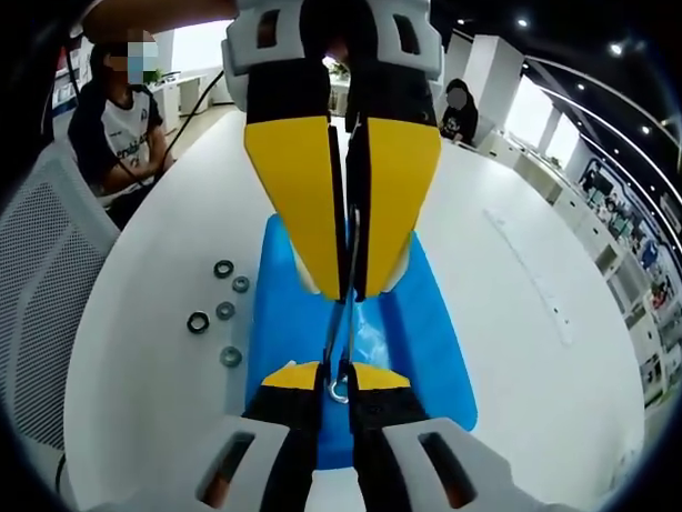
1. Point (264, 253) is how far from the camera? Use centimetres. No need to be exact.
16
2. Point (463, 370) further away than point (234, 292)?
No.
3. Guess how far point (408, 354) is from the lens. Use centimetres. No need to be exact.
17
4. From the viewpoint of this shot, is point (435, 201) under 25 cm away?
No.
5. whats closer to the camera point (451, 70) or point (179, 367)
point (179, 367)
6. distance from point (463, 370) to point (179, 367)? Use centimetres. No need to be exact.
19
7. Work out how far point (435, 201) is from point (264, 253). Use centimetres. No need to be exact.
30
